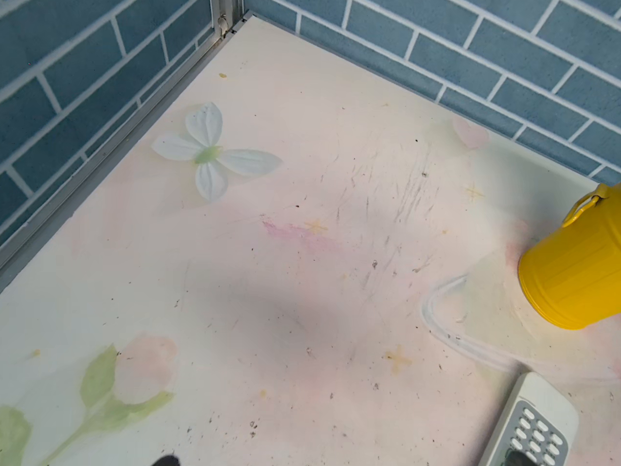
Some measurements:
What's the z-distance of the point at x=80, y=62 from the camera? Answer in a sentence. Along the camera's viewing axis, the point at x=80, y=62 is 34.3 centimetres out.
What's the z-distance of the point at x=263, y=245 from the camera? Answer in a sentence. Along the camera's viewing axis, the point at x=263, y=245 is 30.5 centimetres out.
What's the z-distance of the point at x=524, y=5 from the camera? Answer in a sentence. Along the camera's viewing axis, the point at x=524, y=5 is 37.9 centimetres out.
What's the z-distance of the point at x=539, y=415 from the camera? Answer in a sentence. Along the camera's viewing axis, the point at x=539, y=415 is 24.0 centimetres out.
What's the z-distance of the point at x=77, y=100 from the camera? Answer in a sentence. Along the camera's viewing axis, the point at x=77, y=100 is 35.3 centimetres out.
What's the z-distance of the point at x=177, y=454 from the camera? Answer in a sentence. Along the camera's viewing axis, the point at x=177, y=454 is 21.3 centimetres out.
